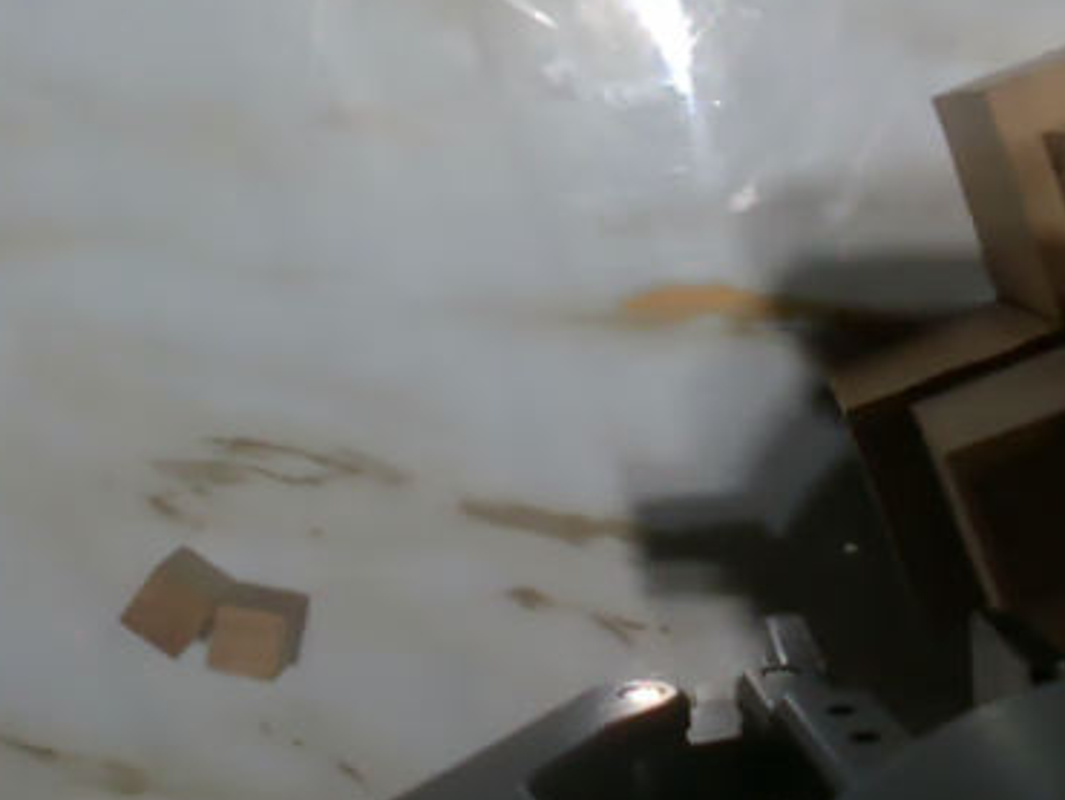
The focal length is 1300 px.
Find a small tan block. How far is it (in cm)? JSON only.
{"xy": [179, 597], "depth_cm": 36.0}
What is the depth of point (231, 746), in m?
0.385
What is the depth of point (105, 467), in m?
0.372
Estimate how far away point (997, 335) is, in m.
0.317
